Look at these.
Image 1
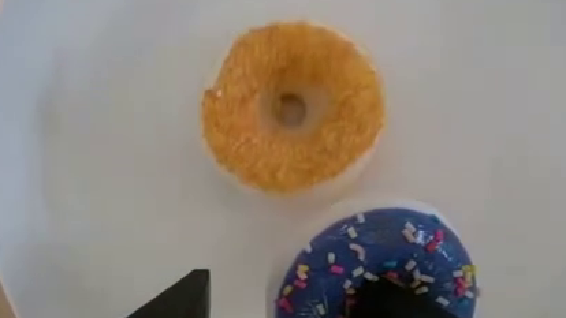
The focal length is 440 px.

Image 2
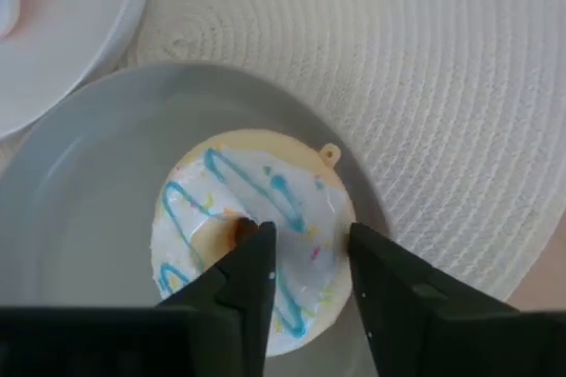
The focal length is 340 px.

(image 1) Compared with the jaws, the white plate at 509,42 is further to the right in the image.
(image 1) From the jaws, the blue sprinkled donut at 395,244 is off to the right as seen in the photo.
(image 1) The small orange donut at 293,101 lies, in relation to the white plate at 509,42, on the left side of it in the image.
